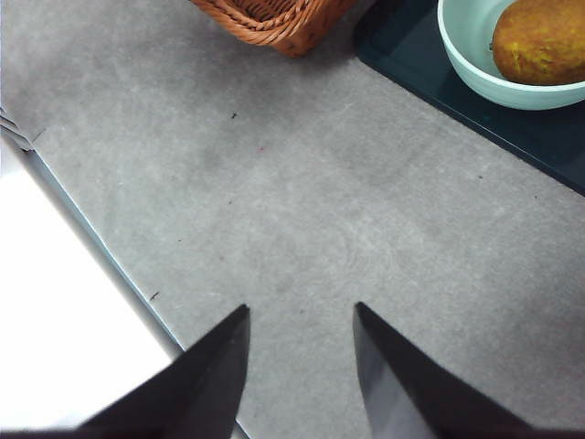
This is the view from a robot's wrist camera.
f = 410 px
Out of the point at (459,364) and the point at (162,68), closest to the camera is the point at (459,364).
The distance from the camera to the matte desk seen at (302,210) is 30.0 cm.
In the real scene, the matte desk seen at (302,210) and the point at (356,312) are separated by 18.7 cm, point to point.
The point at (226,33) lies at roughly 37.5 cm from the camera.
